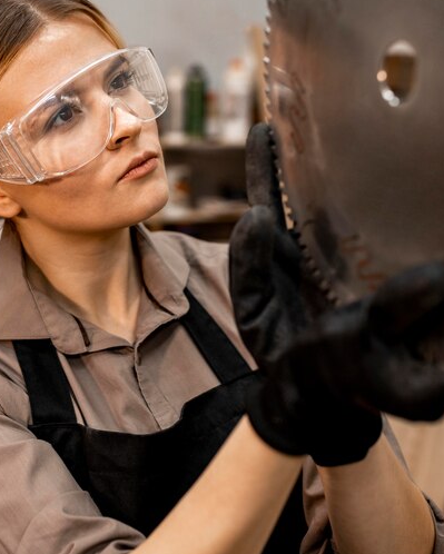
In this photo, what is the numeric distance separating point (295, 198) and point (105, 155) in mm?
427

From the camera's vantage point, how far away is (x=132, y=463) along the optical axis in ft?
4.05

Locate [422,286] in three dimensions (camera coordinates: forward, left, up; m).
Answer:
(0.72, -0.17, -0.01)

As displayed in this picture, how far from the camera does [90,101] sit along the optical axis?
1.25 metres

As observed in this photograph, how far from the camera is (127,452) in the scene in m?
1.23

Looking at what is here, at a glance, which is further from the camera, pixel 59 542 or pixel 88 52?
pixel 88 52

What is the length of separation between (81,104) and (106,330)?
0.36 m

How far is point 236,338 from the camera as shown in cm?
140

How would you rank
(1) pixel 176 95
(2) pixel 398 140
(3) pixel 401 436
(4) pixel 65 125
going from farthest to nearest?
(1) pixel 176 95, (3) pixel 401 436, (4) pixel 65 125, (2) pixel 398 140

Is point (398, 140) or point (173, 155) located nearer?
point (398, 140)

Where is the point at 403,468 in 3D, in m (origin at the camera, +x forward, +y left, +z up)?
(1.17, -0.25, -0.27)

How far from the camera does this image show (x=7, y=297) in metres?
1.33

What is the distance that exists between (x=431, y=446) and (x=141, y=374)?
143 centimetres

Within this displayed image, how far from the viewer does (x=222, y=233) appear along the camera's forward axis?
4.18 meters

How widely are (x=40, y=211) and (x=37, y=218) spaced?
0.12 ft

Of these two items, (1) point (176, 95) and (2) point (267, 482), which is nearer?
(2) point (267, 482)

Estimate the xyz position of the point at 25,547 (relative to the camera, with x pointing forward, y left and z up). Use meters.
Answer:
(1.05, 0.25, -0.34)

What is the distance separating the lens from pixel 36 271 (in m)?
1.40

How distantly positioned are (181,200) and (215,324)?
2650 millimetres

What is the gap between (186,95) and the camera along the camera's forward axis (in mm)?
3919

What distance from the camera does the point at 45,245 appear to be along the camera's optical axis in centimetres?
137

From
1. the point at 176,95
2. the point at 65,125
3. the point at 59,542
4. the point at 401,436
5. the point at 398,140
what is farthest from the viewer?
the point at 176,95

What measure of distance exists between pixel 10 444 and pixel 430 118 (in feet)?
2.26
